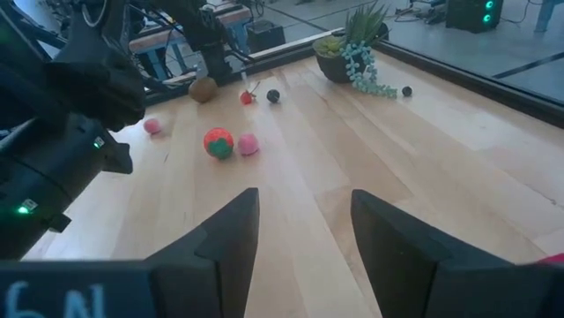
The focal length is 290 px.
Prompt: Would the strawberry located at <218, 140> remain out ahead of the end effector after it moves 0.56 m forward?
A: No
B: Yes
Response: A

Prompt: State whether the strawberry located at <218, 140> appears left or right of the gripper.
A: right
B: left
Response: B

